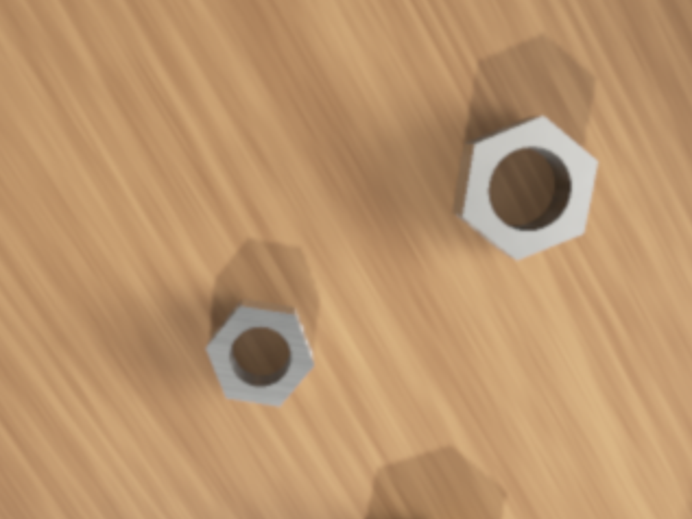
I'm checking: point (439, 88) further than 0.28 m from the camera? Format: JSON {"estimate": false}
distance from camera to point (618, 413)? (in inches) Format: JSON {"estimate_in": 5.7}
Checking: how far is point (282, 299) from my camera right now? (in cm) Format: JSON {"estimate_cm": 14.1}
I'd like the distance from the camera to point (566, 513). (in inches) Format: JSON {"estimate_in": 5.8}
